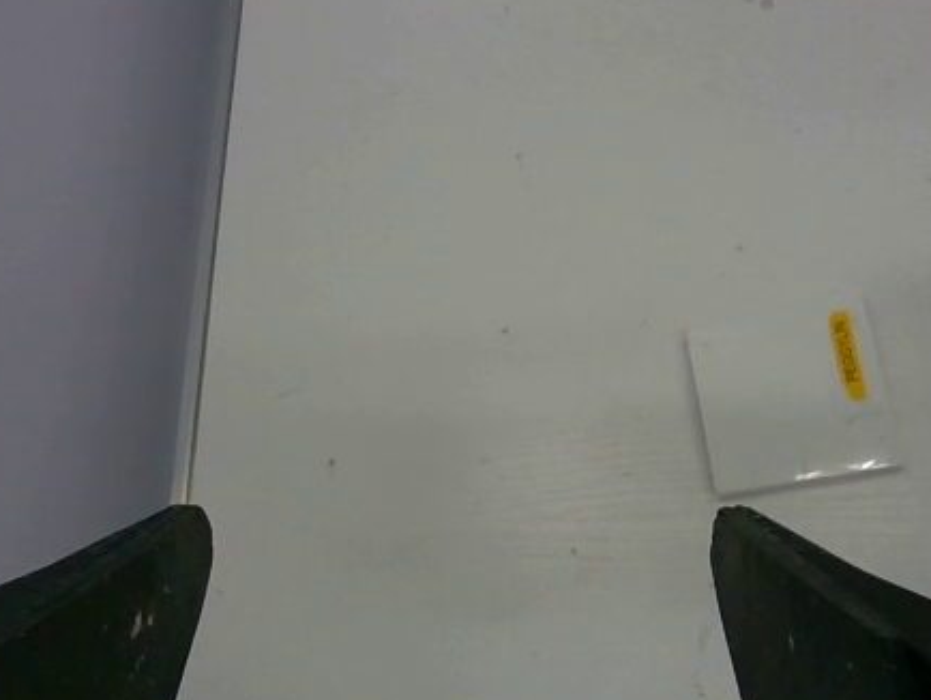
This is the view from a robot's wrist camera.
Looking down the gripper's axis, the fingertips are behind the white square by 6.2 in.
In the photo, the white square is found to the right of the gripper.
